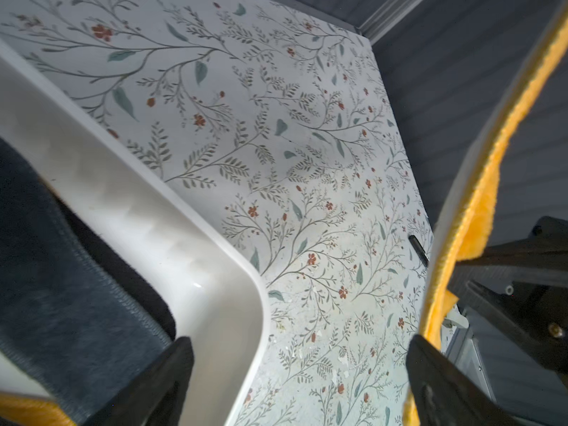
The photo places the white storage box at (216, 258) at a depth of 20 centimeters.
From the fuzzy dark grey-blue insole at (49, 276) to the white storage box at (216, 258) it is 10 centimeters.
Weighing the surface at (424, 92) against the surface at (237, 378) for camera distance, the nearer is the surface at (237, 378).
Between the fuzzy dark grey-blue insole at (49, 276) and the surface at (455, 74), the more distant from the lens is the surface at (455, 74).
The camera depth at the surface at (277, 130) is 34 centimeters.
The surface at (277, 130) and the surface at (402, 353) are 41 centimeters apart.
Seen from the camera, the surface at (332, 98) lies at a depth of 44 centimeters.
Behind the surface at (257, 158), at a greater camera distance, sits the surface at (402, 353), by 9 centimeters.
